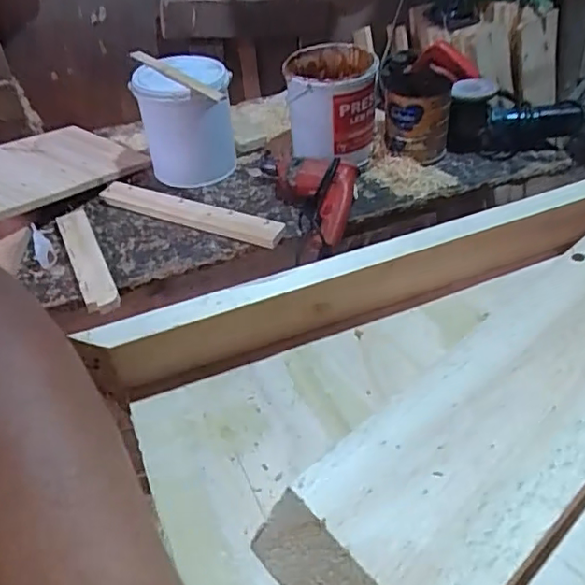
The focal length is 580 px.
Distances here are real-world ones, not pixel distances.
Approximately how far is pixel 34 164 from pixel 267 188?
0.541m

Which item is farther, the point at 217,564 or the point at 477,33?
the point at 477,33

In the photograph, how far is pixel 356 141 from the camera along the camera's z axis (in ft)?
3.761

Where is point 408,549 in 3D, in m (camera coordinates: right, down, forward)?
(0.043, 0.096, 0.218)

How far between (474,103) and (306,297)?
0.936 metres

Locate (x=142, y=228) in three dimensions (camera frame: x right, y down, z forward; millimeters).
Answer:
(-286, -122, 1111)

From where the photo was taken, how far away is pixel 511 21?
1.602 m

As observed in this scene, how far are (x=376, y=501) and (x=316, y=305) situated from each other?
123mm

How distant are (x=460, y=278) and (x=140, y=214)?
899 millimetres

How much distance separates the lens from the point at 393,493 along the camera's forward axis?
0.774ft

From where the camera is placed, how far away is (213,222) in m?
1.087

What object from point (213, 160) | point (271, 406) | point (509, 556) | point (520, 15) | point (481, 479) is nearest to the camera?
point (509, 556)

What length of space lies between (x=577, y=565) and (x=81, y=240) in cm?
101.7

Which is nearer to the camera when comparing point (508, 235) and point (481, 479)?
point (481, 479)

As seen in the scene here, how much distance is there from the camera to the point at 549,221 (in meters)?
0.372

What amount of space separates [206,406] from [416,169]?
936 millimetres

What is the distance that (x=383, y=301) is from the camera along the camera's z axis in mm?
349

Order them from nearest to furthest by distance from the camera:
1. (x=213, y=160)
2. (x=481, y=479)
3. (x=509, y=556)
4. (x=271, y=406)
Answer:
(x=509, y=556) → (x=481, y=479) → (x=271, y=406) → (x=213, y=160)

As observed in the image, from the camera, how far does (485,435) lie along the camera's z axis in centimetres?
25.5

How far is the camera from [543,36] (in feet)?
5.442

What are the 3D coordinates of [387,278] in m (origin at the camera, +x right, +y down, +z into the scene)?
(0.056, -0.008, 0.342)

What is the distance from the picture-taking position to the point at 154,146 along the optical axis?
1.385m

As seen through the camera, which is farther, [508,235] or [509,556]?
[508,235]
